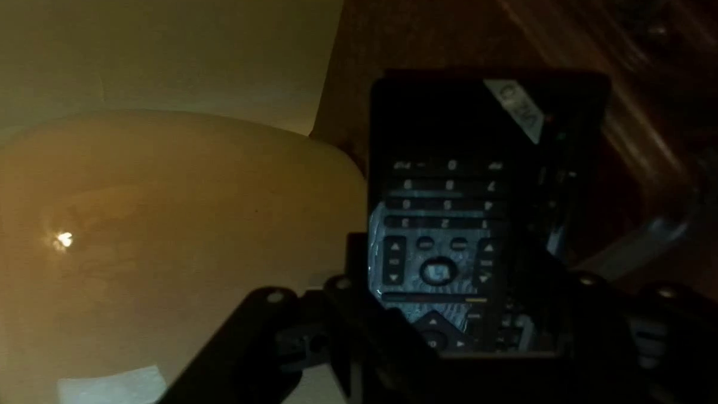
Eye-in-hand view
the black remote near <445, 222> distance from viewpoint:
14.7 centimeters.
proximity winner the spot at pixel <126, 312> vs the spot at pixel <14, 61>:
The spot at pixel <126, 312>.
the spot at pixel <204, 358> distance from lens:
9.2 centimeters.
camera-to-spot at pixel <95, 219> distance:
24.7 centimeters.
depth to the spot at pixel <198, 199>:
26.7 centimeters.
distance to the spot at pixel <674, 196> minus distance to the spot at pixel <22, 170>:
-11.4 centimeters.
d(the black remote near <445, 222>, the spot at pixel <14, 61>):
49.2 centimeters.
